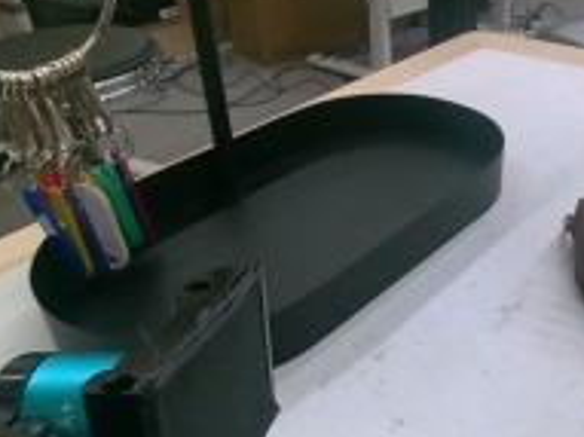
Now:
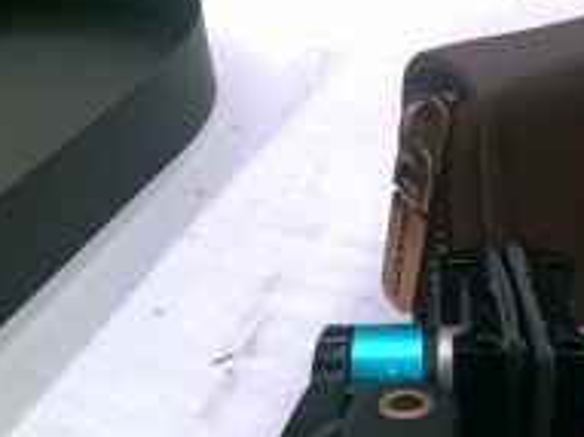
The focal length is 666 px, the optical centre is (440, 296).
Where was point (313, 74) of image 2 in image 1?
[558, 184]
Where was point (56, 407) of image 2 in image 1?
[427, 314]
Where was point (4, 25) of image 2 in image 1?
[387, 139]
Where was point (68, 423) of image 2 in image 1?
[432, 321]
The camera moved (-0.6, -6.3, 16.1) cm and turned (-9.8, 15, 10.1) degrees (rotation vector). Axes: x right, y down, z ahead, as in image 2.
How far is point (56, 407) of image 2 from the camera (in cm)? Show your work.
Match in image 1: (427, 314)
Lens distortion: small
Corrected for the turn = (427, 314) rotated by (9.8, -15, -10.1) degrees = (240, 216)
Parallax in y = 216 − 407 = -191 px
Pixels from centre = 216 − 296 = -80 px
Depth = (focal length × move down − pixels from centre × move ahead) / parallax = (666 × (-6.3) − (-80) × 16.1) / (-191) = (-4195.8 − (-1288)) / (-191) = -2907.8 / (-191) = 15.2 cm
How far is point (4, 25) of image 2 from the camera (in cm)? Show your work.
Match in image 1: (387, 139)
Lens distortion: small
Corrected for the turn = (387, 139) rotated by (9.8, -15, -10.1) degrees = (153, 28)
Parallax in x = 153 − 4 = 149 px
Pixels from centre = 153 − 440 = -287 px
Depth = (focal length × move right − pixels from centre × move ahead) / parallax = (666 × (-0.6) − (-287) × 16.1) / 149 = (-399.6 − (-4620.7)) / 149 = 4221.1 / 149 = 28.3 cm
